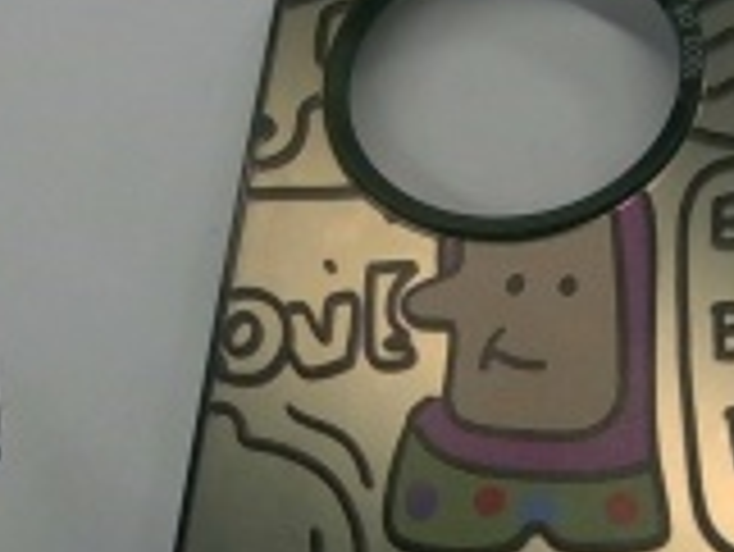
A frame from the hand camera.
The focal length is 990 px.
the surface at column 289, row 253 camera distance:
0.143 metres
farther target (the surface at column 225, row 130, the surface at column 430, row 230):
The surface at column 225, row 130
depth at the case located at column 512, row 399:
0.127 metres
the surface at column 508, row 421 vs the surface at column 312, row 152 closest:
The surface at column 508, row 421
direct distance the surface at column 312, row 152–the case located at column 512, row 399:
0.049 metres
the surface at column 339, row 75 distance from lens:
0.154 metres
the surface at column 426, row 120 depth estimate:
0.158 metres
